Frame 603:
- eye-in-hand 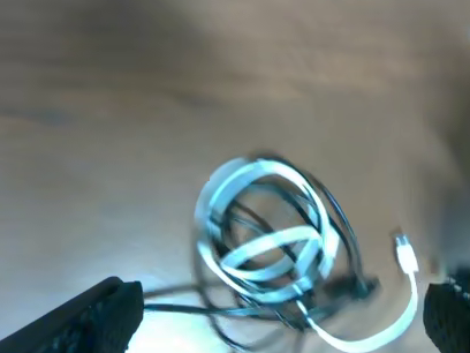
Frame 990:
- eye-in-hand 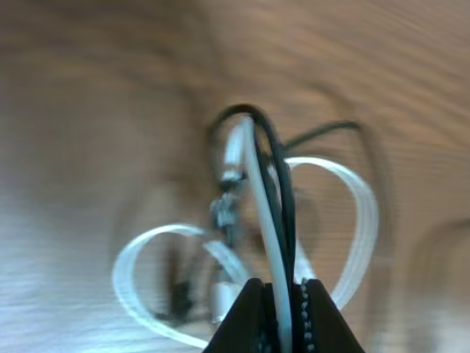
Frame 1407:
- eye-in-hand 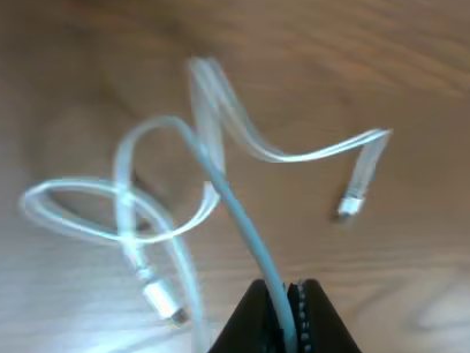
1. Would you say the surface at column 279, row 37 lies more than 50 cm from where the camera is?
No
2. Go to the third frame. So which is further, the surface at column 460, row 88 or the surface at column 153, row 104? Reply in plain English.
Looks like the surface at column 460, row 88.
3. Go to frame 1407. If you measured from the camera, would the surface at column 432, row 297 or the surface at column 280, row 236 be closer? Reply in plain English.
I'd say the surface at column 280, row 236.
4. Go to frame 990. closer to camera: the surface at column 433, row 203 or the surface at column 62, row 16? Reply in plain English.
Should be the surface at column 62, row 16.
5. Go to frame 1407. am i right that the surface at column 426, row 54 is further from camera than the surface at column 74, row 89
Yes
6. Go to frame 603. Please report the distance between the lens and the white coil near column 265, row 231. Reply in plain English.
Its depth is about 27.4 cm.
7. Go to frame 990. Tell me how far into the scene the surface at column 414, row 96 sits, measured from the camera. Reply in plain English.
It's about 28.1 cm away.
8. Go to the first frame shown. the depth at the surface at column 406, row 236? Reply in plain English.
It's about 31.4 cm away.
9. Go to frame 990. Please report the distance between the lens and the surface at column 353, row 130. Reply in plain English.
About 26.0 cm.
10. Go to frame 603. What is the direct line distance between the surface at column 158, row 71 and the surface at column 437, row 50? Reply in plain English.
Estimated: 26.9 cm.
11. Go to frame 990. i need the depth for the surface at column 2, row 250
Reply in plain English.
It's about 18.9 cm away.
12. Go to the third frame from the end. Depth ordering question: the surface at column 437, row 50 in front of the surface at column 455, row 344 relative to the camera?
No
